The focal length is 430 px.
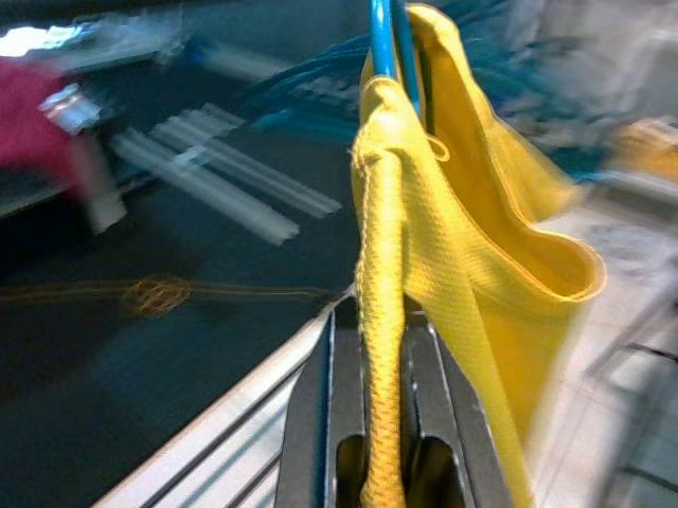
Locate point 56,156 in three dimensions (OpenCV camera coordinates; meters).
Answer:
(-0.676, -0.226, 1.009)

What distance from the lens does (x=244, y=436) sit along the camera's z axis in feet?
2.849

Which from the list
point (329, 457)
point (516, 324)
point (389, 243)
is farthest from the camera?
point (516, 324)

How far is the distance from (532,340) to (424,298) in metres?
0.067

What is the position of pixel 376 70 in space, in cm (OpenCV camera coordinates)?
(1.0, -5.3, 12.5)

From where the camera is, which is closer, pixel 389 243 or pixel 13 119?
pixel 389 243

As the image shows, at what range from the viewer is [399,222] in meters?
0.091

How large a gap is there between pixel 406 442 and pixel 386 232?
0.039 meters

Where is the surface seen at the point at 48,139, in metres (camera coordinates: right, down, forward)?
(-0.679, -0.260, 0.985)

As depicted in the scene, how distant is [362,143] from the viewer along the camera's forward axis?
0.336 feet

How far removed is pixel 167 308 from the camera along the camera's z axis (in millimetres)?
1118

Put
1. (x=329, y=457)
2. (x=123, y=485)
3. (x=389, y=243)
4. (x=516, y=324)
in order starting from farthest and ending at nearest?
(x=123, y=485)
(x=516, y=324)
(x=389, y=243)
(x=329, y=457)

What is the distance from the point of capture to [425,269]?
10.5 cm

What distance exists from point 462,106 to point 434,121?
0.036 feet

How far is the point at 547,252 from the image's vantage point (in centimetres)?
16.2

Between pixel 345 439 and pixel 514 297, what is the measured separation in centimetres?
9.8

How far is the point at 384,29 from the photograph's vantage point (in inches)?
5.05

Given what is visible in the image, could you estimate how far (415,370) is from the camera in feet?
0.238

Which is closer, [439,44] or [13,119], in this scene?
[439,44]

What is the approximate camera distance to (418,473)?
0.221 feet

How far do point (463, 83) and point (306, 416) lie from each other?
0.436ft

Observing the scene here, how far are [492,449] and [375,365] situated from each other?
2.2 cm

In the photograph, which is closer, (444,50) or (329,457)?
(329,457)
